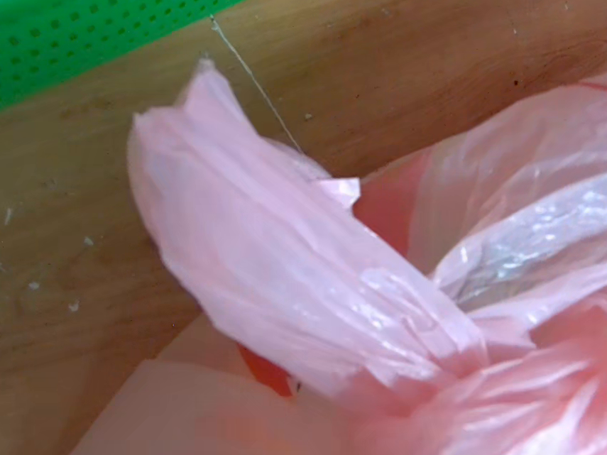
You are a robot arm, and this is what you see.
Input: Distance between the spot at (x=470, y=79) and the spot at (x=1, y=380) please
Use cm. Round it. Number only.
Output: 28
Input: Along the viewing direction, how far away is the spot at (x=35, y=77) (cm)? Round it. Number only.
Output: 23
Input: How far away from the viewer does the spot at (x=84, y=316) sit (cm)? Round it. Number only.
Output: 24
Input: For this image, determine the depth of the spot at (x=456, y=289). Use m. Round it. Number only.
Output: 0.09
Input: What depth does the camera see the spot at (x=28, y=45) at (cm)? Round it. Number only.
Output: 21
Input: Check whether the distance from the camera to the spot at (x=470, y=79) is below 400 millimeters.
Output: yep
